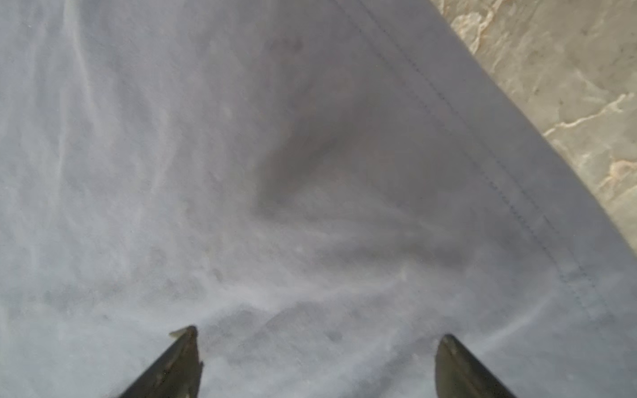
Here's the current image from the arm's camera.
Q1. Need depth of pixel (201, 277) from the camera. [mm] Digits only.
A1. 157

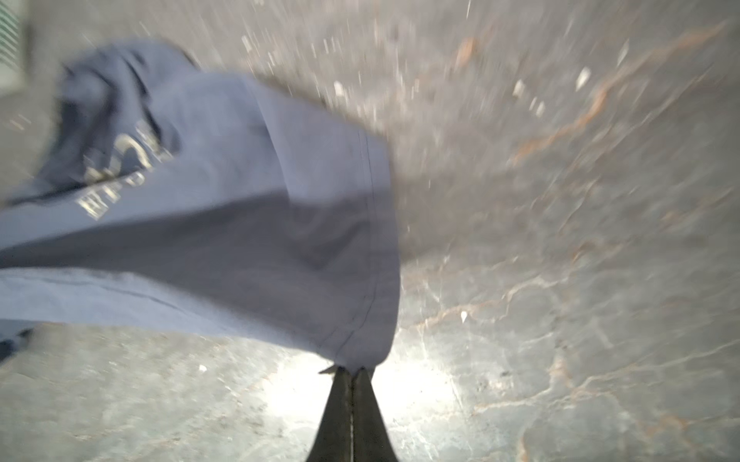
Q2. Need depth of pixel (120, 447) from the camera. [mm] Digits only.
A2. 269

